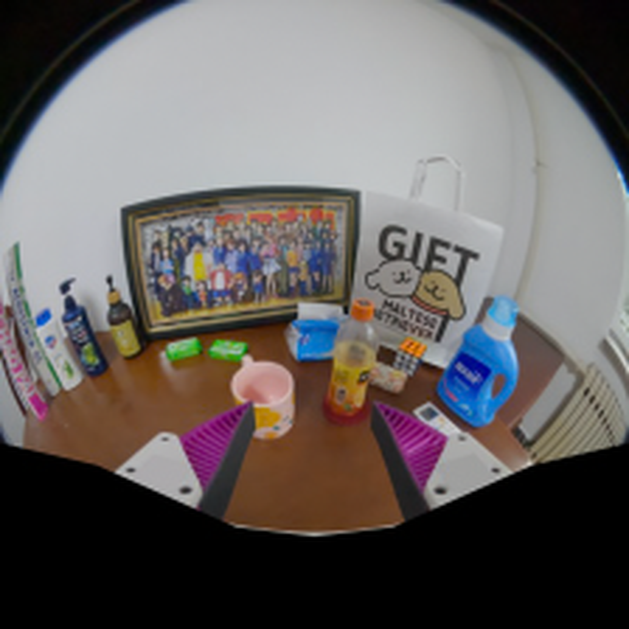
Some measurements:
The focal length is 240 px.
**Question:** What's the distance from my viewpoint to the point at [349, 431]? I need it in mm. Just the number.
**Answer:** 386

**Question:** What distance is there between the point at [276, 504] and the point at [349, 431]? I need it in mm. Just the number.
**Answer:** 180

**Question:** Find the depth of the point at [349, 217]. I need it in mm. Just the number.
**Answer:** 634

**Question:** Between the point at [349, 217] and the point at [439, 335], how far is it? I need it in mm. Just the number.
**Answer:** 387

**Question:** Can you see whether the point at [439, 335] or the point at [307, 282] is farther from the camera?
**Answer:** point at [307, 282]

